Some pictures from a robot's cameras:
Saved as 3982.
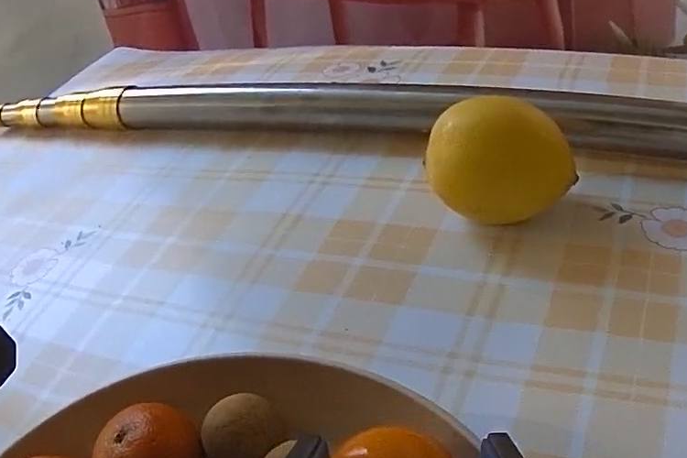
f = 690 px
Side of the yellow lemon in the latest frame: right.
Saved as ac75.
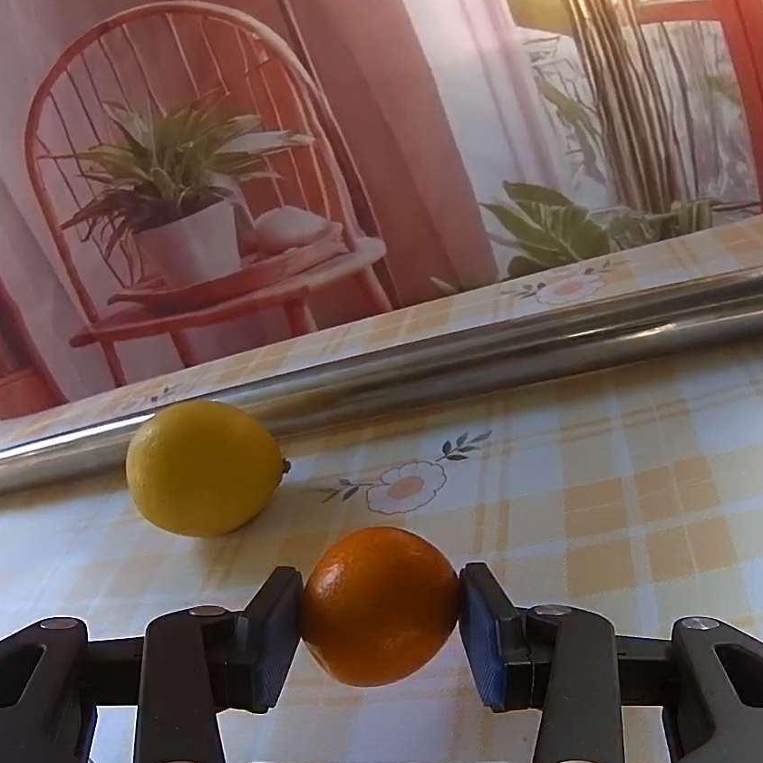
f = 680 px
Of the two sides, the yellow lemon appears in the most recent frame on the left.
